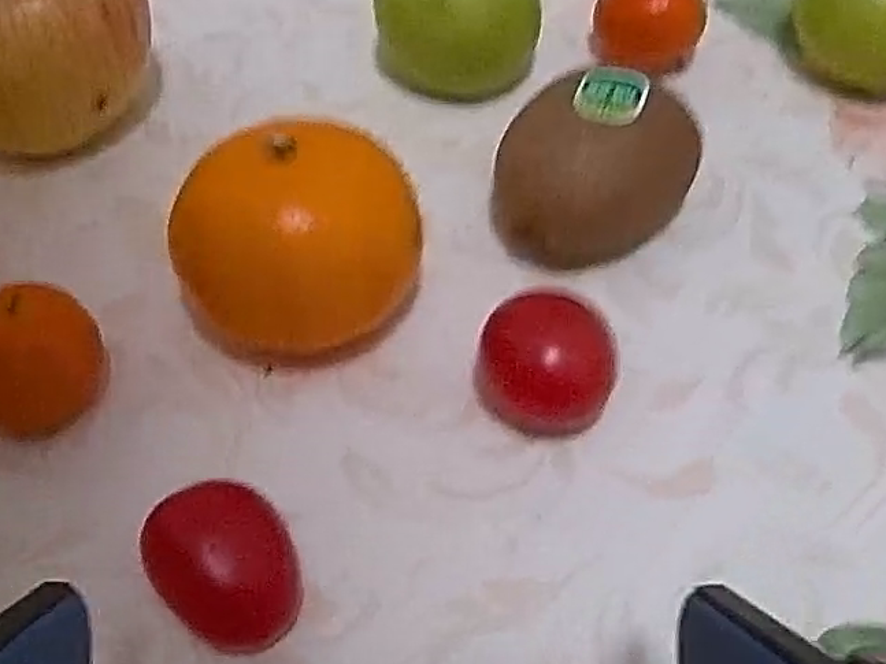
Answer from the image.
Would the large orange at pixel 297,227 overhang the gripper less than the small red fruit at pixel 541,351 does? No
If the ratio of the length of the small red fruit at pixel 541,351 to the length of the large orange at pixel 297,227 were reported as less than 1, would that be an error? No
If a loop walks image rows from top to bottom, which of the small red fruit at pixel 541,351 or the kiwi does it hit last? The small red fruit
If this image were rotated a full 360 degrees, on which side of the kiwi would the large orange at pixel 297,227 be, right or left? Left
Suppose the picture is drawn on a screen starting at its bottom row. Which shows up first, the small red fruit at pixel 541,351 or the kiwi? The small red fruit
